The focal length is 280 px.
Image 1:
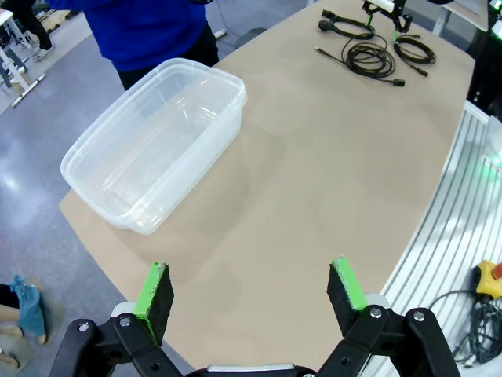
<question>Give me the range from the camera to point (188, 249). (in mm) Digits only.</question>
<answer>465</answer>
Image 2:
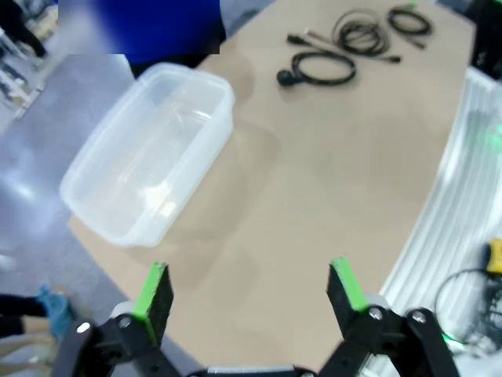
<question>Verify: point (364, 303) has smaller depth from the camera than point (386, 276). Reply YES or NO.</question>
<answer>YES</answer>
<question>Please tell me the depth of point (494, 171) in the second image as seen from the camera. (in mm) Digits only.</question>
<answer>579</answer>
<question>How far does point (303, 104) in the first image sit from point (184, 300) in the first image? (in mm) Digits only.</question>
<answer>462</answer>
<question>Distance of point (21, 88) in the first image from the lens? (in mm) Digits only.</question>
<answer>2162</answer>
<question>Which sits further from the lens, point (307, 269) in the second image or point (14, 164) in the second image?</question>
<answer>point (14, 164) in the second image</answer>
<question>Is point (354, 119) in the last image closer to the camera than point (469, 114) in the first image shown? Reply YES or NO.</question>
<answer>YES</answer>
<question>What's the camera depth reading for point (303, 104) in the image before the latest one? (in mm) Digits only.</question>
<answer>599</answer>
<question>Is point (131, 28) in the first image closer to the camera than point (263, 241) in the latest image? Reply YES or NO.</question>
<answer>NO</answer>
